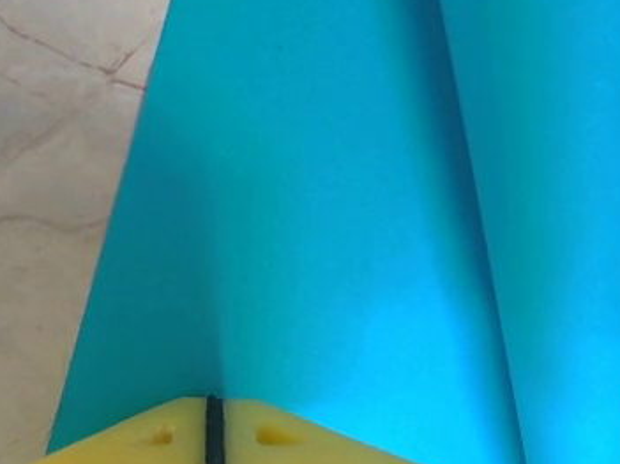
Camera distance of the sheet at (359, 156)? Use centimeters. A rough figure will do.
The camera is 9 cm from the sheet at (359, 156).

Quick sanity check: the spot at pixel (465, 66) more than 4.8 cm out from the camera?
Yes

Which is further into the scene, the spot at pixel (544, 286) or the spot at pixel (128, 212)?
My answer is the spot at pixel (544, 286).

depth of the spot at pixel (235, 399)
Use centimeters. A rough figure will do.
That's 9 cm.

